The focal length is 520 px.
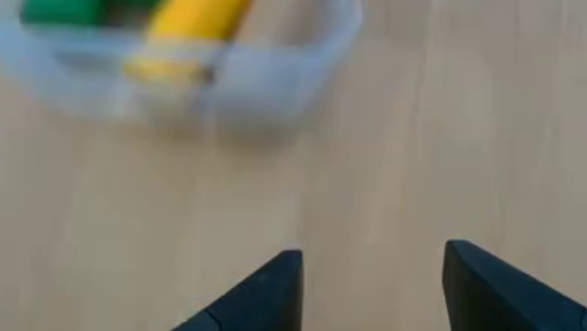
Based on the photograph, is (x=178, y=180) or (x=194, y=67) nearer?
(x=194, y=67)

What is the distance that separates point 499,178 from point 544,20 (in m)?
0.095

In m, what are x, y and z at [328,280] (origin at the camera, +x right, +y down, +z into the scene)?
(0.015, 0.048, 0.218)

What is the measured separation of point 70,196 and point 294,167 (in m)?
0.095

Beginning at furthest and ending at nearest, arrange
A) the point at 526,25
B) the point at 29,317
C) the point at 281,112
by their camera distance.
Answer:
the point at 526,25 → the point at 281,112 → the point at 29,317

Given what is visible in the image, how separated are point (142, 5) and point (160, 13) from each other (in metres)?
0.027

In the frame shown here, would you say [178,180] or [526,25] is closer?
[178,180]

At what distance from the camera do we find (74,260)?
21.0 cm

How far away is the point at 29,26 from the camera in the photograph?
0.703 ft

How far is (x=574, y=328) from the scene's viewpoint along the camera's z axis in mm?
65

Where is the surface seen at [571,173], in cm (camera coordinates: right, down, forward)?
(13.3, 0.4, 24.5)

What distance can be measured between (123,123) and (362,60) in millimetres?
114

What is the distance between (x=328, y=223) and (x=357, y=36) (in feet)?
0.313

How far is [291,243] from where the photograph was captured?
22.2 centimetres

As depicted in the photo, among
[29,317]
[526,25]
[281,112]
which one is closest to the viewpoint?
[29,317]

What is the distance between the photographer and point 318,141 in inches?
9.34

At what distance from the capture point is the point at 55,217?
0.215 metres

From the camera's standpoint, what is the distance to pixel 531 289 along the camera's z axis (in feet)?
0.258

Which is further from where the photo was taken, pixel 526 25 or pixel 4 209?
pixel 526 25

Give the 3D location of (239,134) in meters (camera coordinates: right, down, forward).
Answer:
(-0.024, -0.014, 0.234)

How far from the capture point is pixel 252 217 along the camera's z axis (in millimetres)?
223

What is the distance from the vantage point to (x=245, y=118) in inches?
9.26

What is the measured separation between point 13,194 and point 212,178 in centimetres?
8.1
